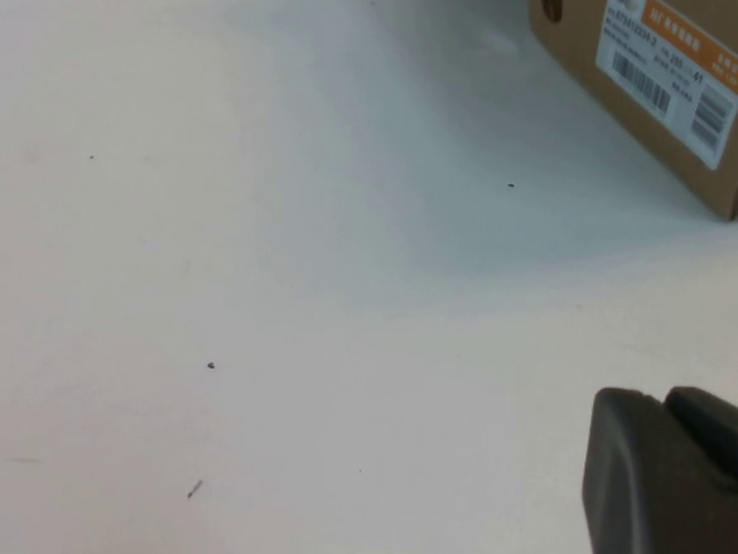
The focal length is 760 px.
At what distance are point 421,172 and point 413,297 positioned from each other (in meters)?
0.087

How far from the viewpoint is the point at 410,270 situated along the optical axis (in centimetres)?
31.4

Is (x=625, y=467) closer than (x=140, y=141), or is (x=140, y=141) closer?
(x=625, y=467)

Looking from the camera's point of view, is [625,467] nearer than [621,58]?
Yes

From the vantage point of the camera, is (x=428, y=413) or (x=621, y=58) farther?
(x=621, y=58)

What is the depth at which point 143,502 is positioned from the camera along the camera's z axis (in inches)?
9.11

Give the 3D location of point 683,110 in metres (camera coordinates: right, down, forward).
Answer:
(0.140, -0.075, 0.348)

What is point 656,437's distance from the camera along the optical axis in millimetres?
95

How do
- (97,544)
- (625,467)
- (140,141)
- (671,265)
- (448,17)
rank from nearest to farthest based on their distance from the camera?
(625,467), (97,544), (671,265), (140,141), (448,17)

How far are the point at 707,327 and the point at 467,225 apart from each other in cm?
10.4

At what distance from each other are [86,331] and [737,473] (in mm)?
246

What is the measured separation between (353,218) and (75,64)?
21.0cm

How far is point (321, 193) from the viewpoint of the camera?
0.352 metres

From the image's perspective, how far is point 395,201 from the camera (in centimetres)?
34.9

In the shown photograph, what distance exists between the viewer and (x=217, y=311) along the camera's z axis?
0.294 m

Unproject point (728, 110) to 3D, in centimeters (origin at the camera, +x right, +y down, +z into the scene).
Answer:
(14.7, -6.8, 31.9)

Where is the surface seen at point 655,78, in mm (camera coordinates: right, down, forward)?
(133, -92, 364)

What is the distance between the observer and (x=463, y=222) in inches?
13.30

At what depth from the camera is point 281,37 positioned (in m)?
0.470

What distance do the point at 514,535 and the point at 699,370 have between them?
100 mm

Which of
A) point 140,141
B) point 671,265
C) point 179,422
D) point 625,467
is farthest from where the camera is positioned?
point 140,141

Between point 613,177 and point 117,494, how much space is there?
259 millimetres

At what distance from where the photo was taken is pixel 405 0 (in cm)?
51.3
